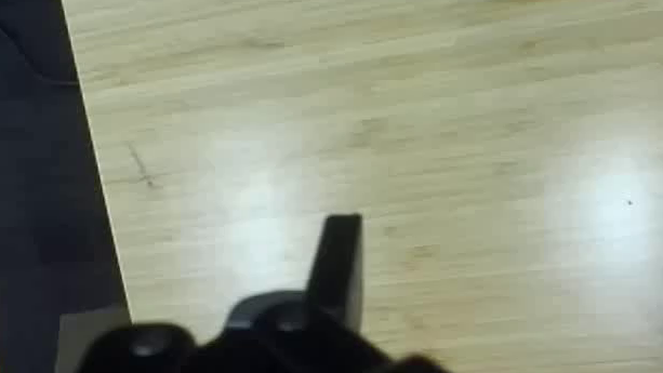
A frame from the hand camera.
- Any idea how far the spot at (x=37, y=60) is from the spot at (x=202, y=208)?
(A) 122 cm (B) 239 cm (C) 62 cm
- (A)
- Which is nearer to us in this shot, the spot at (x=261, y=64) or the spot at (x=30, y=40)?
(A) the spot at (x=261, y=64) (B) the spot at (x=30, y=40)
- (A)
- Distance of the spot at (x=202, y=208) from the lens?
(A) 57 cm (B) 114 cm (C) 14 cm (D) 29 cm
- (A)
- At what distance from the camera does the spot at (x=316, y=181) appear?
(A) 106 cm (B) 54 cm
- (B)
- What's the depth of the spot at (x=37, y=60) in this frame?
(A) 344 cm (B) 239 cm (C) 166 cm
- (C)
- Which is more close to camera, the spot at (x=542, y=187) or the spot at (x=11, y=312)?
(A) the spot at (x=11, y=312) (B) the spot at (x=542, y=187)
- (B)
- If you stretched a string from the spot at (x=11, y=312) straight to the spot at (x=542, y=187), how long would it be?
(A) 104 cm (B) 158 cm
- (B)
